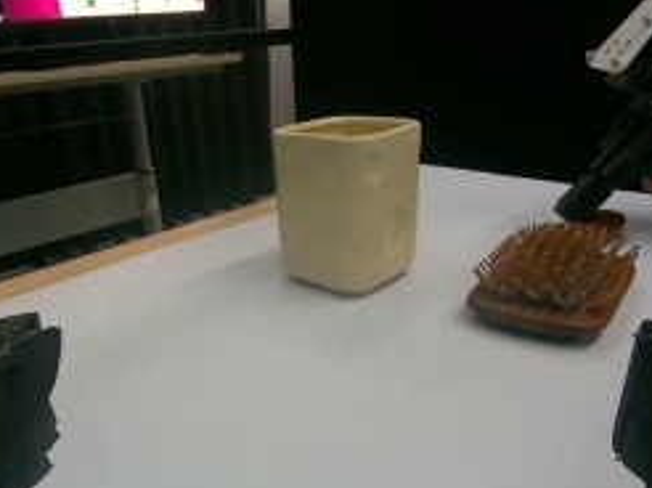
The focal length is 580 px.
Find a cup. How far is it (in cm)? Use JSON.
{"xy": [345, 157], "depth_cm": 35.8}
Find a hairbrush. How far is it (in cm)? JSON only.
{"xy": [557, 271], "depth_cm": 34.6}
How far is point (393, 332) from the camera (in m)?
0.356
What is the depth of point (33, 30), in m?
1.553
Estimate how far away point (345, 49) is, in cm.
151.4
